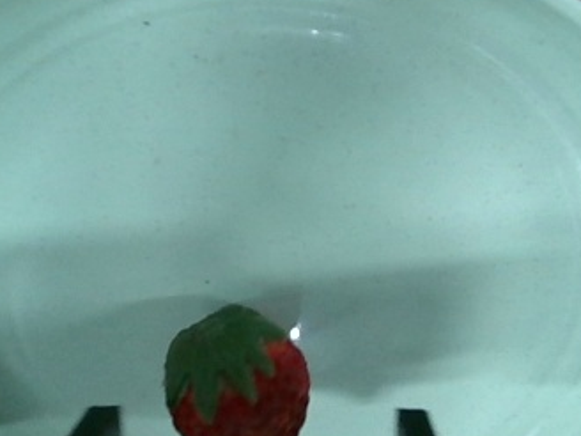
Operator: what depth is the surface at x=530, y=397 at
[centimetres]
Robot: 18.2 cm
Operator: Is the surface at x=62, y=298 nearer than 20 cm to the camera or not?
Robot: yes
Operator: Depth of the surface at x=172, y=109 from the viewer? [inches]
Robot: 5.4 in
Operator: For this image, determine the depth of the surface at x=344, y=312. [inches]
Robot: 6.6 in
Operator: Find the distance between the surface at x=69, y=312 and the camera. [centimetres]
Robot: 16.3 cm
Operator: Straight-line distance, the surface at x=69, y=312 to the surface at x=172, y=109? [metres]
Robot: 0.058 m
